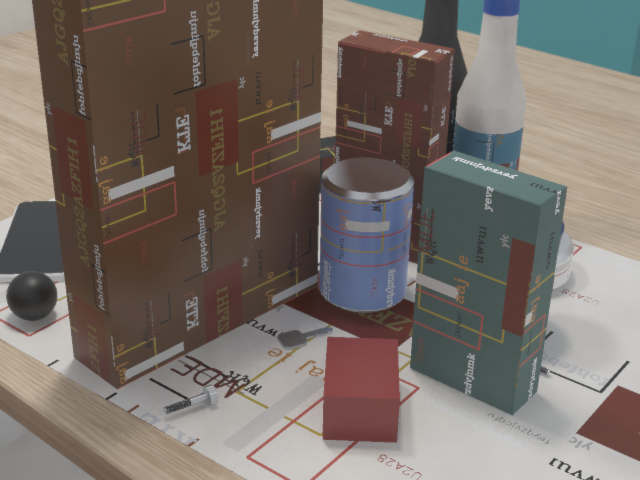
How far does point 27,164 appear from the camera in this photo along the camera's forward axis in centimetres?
109.7

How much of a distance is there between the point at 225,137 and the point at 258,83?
0.152ft

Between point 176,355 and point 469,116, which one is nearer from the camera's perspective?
point 176,355

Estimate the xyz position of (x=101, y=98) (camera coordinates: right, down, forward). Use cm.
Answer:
(-13.8, -8.9, 65.5)

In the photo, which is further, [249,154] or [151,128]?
[249,154]

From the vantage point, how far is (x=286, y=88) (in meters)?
0.77

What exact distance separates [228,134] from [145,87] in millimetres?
88

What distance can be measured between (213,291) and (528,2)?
4.849 ft

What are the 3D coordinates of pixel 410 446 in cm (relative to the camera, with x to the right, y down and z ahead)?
(6.2, 14.1, 70.9)

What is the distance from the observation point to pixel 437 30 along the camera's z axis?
91.8cm

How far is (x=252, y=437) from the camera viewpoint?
0.71m

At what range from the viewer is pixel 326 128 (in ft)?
3.93

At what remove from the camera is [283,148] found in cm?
79.6

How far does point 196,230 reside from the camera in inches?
29.87

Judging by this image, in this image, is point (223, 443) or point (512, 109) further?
point (512, 109)

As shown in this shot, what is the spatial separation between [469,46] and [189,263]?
819mm

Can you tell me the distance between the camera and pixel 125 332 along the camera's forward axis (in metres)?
0.74
